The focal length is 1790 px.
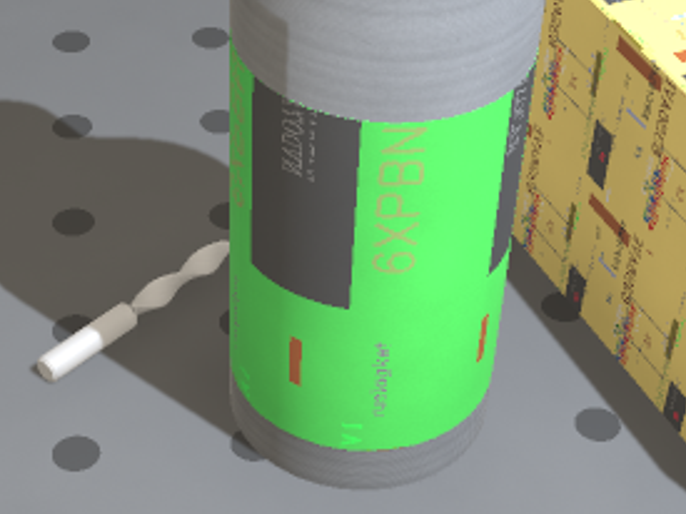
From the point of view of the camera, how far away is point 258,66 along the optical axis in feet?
1.26

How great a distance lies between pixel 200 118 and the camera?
22.34 inches

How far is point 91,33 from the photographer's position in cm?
59.9

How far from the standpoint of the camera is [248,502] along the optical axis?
0.45 metres

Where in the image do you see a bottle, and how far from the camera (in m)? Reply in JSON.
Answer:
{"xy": [377, 121], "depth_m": 0.377}

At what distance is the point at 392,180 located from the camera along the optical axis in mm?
387

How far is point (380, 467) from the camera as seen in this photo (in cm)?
44.9

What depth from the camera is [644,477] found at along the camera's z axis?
0.46 metres

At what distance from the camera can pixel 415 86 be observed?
37.1 centimetres
